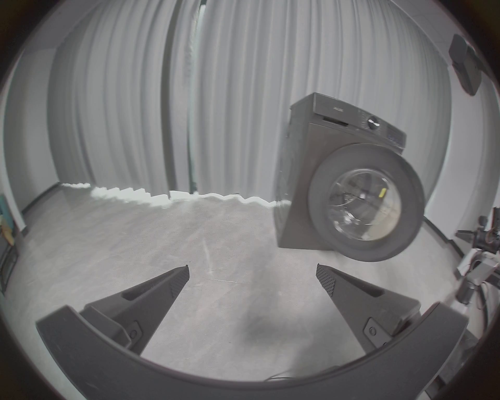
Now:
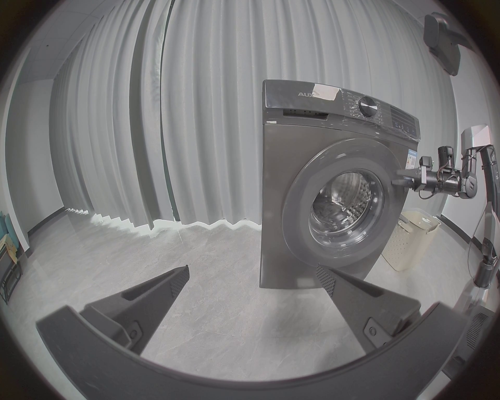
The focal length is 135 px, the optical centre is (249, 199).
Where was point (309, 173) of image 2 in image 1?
[330, 159]
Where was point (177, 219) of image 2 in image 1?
[193, 191]
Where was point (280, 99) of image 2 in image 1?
[322, 108]
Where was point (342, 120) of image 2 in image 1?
[356, 129]
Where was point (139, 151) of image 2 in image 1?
[164, 123]
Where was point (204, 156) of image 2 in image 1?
[228, 135]
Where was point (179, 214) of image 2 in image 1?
[196, 185]
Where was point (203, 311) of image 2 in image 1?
[234, 266]
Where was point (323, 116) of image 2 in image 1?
[345, 125]
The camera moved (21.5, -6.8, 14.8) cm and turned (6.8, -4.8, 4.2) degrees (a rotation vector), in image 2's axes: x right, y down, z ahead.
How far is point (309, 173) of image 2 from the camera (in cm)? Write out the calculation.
In image 1: (330, 159)
Lens distortion: too large to triangulate
Depth ≈ 35.5 cm
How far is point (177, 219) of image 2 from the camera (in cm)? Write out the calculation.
In image 1: (193, 191)
Lens distortion: too large to triangulate
Depth ≈ 114.8 cm
